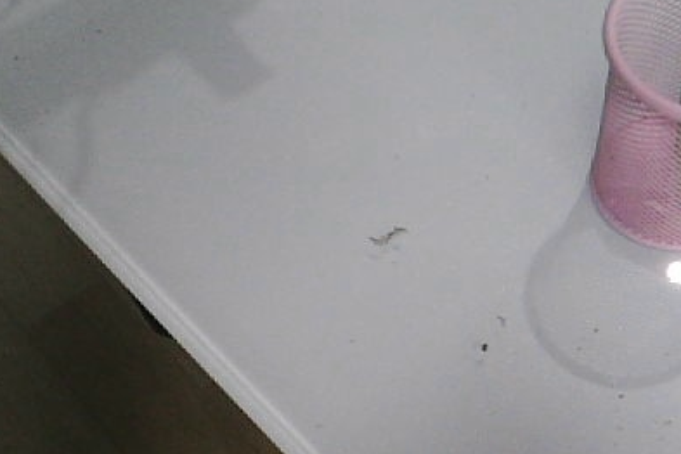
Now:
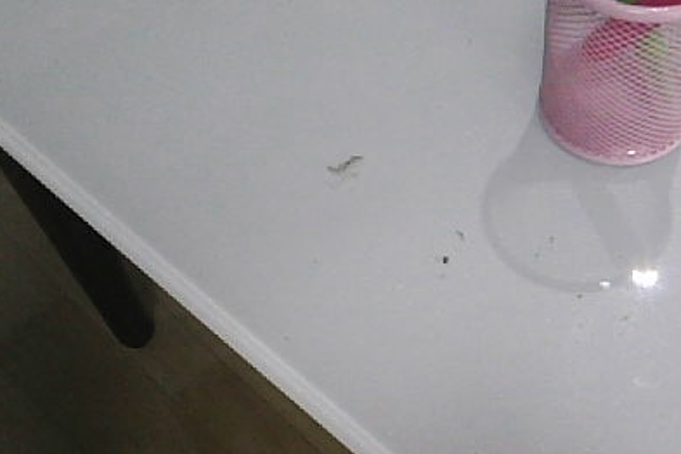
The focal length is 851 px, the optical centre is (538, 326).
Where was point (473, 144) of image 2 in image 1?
[520, 219]
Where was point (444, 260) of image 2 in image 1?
[483, 348]
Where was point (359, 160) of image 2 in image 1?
[402, 232]
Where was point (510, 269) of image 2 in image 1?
[551, 360]
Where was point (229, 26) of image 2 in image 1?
[276, 77]
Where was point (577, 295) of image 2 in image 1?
[620, 393]
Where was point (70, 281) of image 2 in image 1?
hidden
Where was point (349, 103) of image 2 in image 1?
[394, 167]
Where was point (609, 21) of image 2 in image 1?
[672, 121]
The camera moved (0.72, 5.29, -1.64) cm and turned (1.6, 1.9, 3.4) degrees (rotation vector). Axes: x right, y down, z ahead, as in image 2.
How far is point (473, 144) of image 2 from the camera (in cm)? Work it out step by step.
Match in image 1: (520, 219)
Lens distortion: small
Without the rotation = (520, 219) rotated by (-1.6, -1.9, -3.4) degrees = (486, 245)
Disparity in y = 245 - 144 = 101 px
Pixels from centre = 245 - 326 = -81 px
Depth = (focal length * move down - pixels from centre * move ahead) / disparity = (851 * 5.29 - (-81) * (-1.64)) / 101 = (4501.79 - 132.84) / 101 = 4368.95 / 101 = 43.3 cm
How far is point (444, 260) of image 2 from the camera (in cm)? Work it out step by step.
Match in image 1: (483, 348)
Lens distortion: small
Without the rotation = (483, 348) rotated by (-1.6, -1.9, -3.4) degrees = (457, 376)
Disparity in y = 376 - 260 = 116 px
Pixels from centre = 376 - 326 = 50 px
Depth = (focal length * move down - pixels from centre * move ahead) / disparity = (851 * 5.29 - 50 * (-1.64)) / 116 = (4501.79 - (-82)) / 116 = 4583.79 / 116 = 39.5 cm
